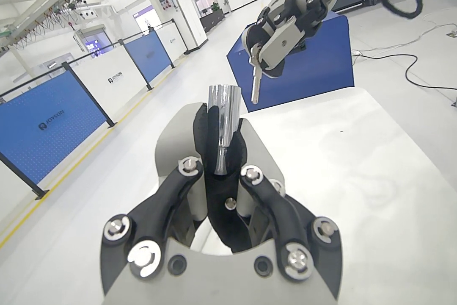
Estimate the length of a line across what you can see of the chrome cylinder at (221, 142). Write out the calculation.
Real size ~ 4.9 cm
Edges: (219, 174), (225, 84)
Size in the image = sqrt((225 - 219)**2 + (174 - 84)**2) = 90 px
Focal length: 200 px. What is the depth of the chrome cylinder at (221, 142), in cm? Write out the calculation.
Depth = focal length * real size / size in the image = 200 * 4.9 / 90 = 10.9 cm
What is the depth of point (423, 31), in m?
2.014
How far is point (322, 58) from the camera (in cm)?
67.4
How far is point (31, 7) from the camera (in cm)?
476.2
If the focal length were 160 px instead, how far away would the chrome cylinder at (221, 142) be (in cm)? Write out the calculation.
Depth = focal length * real size / size in the image = 160 * 4.9 / 90 = 8.7 cm
